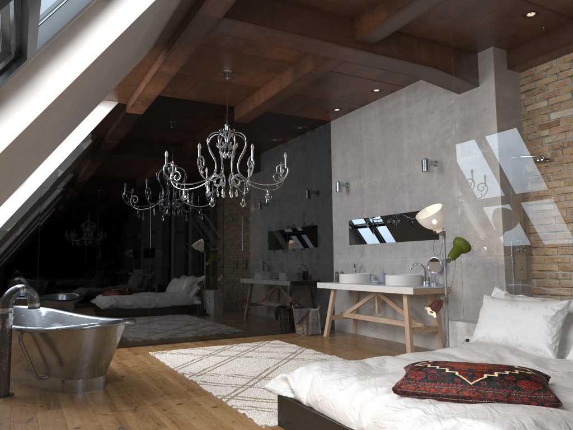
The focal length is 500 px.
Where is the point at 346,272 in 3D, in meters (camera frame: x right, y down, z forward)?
(0.92, 0.89, 7.61)

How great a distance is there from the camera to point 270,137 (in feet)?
24.9

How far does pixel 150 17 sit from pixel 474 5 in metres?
2.95

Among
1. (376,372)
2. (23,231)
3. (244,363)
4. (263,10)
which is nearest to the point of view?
(376,372)

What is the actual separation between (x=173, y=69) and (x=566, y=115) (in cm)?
368

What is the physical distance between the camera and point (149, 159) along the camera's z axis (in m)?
6.68

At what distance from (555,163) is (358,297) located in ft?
12.6

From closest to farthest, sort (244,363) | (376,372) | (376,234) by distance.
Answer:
(376,372), (244,363), (376,234)

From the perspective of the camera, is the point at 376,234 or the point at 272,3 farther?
the point at 376,234

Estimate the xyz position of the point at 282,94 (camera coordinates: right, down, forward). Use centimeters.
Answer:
(-5, -150, 618)

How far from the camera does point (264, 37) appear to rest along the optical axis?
14.6 ft

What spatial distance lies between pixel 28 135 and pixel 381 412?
7.90 ft

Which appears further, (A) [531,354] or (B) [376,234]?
(B) [376,234]

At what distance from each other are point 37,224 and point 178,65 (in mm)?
2666

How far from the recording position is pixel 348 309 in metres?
7.52

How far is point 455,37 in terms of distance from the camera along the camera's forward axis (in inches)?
198

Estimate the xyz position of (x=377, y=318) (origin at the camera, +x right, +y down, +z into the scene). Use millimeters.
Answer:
(1194, 1348, 6477)

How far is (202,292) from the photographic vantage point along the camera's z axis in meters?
6.86

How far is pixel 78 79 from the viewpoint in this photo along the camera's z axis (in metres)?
2.78

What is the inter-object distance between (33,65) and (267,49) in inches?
125

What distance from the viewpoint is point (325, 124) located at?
8106 millimetres

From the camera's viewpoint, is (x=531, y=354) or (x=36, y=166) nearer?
(x=531, y=354)

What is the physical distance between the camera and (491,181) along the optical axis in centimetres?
458
